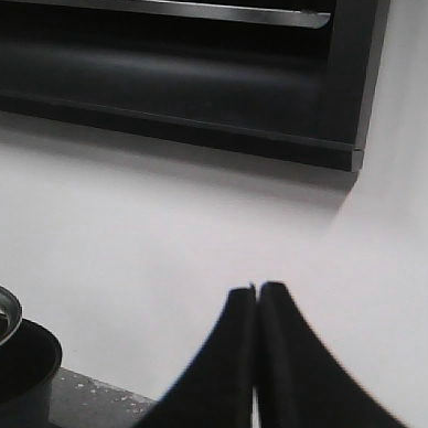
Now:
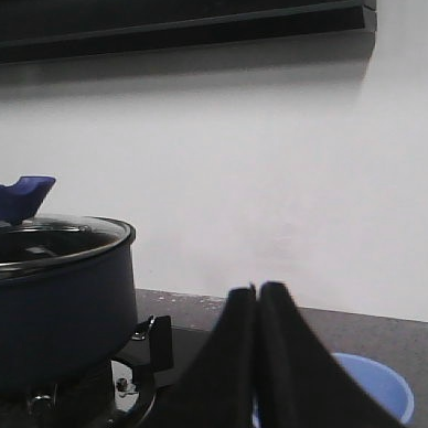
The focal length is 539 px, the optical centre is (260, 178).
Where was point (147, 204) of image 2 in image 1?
[87, 280]
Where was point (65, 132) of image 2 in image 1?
[15, 183]
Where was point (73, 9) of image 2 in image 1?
[52, 66]
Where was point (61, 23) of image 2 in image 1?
[35, 77]
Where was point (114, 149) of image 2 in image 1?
[64, 214]
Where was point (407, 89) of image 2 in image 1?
[380, 233]
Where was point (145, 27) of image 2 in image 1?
[124, 109]
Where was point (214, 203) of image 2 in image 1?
[159, 296]
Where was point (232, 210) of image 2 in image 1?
[176, 308]
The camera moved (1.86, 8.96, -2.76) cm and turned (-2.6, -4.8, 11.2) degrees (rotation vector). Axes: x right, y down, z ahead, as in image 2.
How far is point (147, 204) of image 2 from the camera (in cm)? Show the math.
Same point in image 1: (87, 280)
Lens distortion: small
With the camera's turn undone = (87, 280) rotated by (2.6, 4.8, -11.2) degrees = (156, 279)
Parallax in y = 279 - 204 = 75 px
Pixels from centre = 279 - 178 = 101 px
Depth = (focal length * move down - pixels from centre * move ahead) / parallax = (539 * 8.96 - 101 * (-2.76)) / 75 = (4829.44 - (-278.76)) / 75 = 5108.2 / 75 = 68.1 cm
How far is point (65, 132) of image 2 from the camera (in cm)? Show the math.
Same point in image 1: (15, 183)
Lens distortion: small
With the camera's turn undone = (15, 183) rotated by (2.6, 4.8, -11.2) degrees = (71, 200)
Parallax in y = 200 - 132 = 68 px
Pixels from centre = 200 - 178 = 22 px
Depth = (focal length * move down - pixels from centre * move ahead) / parallax = (539 * 8.96 - 22 * (-2.76)) / 68 = (4829.44 - (-60.72)) / 68 = 4890.16 / 68 = 71.9 cm
